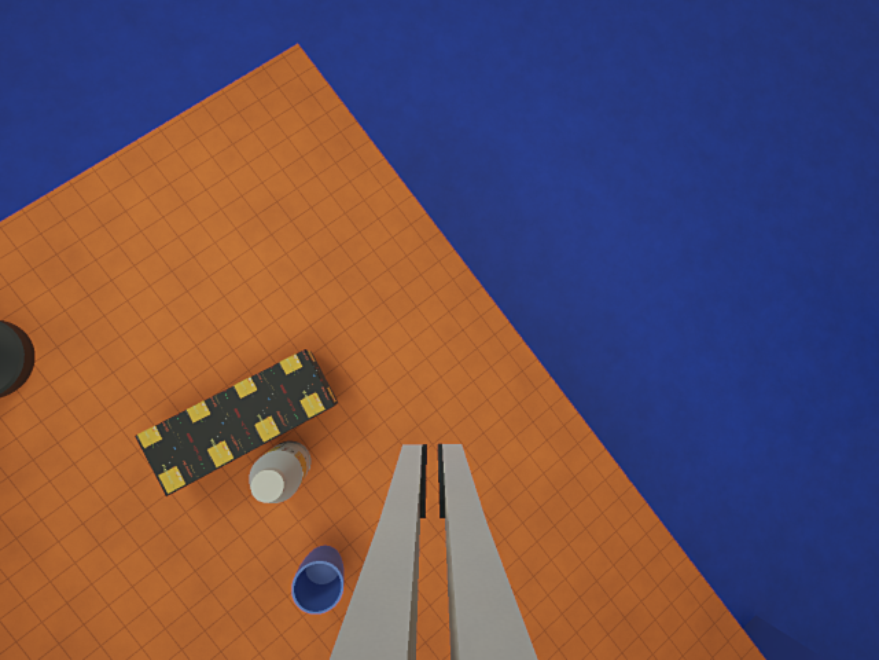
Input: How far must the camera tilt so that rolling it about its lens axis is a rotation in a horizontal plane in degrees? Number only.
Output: 10
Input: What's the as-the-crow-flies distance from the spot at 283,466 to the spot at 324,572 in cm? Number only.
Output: 17.0
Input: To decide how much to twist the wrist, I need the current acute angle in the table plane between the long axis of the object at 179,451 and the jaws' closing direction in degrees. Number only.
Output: 28
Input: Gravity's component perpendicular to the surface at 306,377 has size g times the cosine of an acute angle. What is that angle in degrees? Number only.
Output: 0
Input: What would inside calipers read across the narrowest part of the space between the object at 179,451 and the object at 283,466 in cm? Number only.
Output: 0.9
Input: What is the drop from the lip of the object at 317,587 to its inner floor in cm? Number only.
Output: 5.5
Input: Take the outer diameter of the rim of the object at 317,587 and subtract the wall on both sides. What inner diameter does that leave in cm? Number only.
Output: 4.9
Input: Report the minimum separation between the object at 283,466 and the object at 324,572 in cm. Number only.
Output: 7.4
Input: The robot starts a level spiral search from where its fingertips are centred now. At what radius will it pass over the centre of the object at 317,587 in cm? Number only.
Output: 21.2
